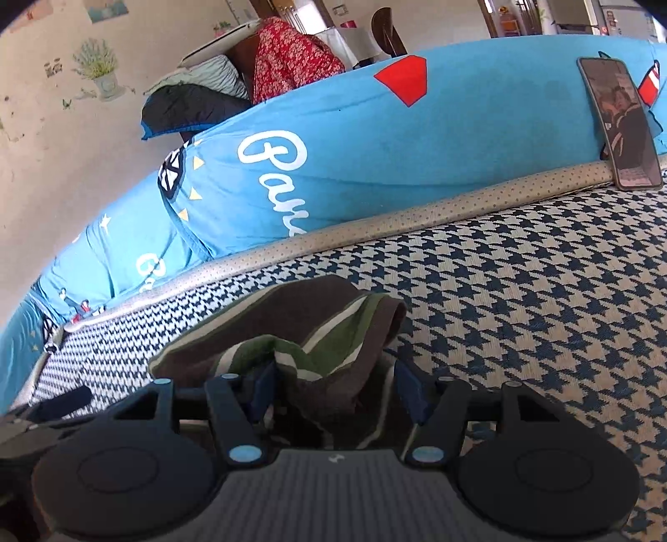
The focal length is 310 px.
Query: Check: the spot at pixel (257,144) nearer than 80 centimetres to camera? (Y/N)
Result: Y
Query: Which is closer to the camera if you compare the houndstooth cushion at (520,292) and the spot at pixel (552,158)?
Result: Closer: the houndstooth cushion at (520,292)
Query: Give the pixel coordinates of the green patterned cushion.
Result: I can't see the green patterned cushion here.
